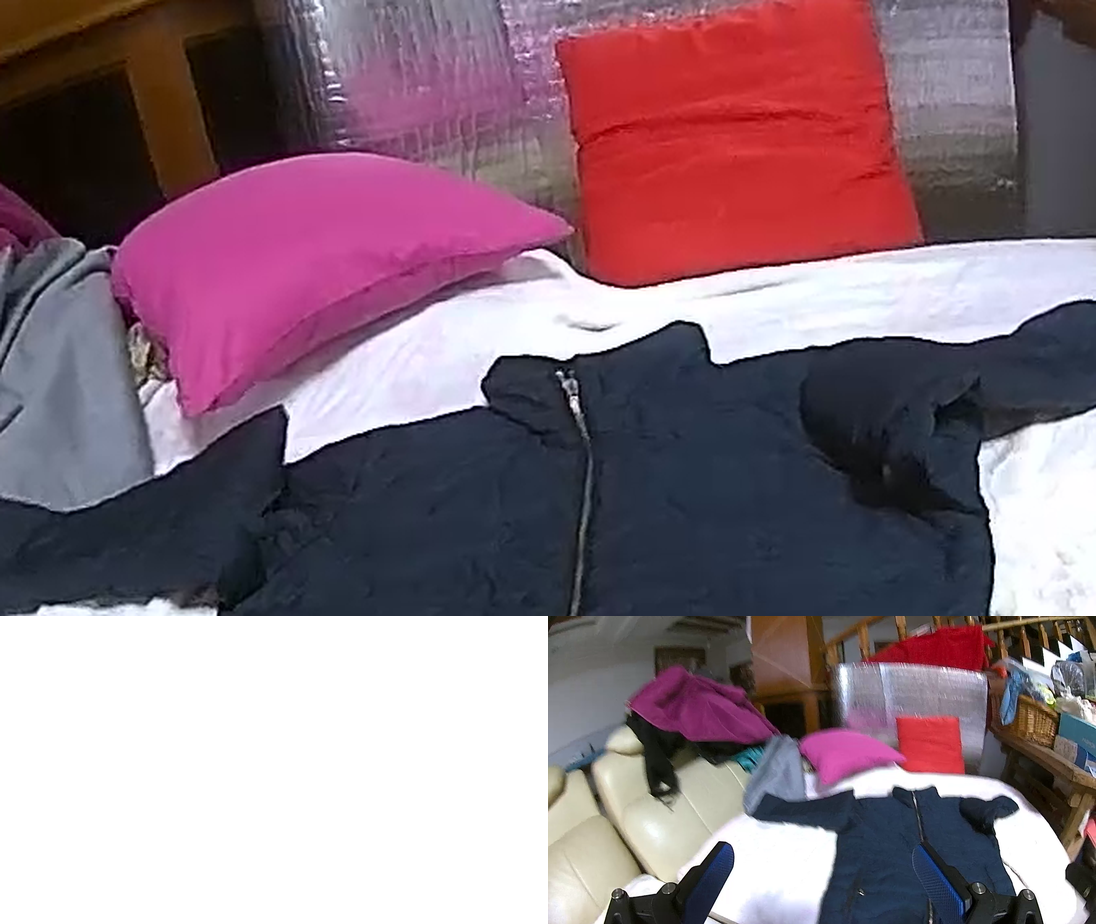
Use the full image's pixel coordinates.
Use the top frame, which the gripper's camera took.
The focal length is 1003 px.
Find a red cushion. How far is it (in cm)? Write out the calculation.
Pixel: (737, 133)
Opposite edges: (575, 159), (892, 113)
Apparent span = √((892 - 575)² + (159 - 113)²) = 320 px
True span ≈ 39.0 cm
Distance = focal length · true span / apparent span = 1003 · 39.0 / 320 = 122.2 cm
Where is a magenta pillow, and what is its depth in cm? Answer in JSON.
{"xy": [324, 269], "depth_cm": 86.7}
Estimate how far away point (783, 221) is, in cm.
109.4
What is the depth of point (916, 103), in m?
1.228
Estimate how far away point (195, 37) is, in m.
1.159
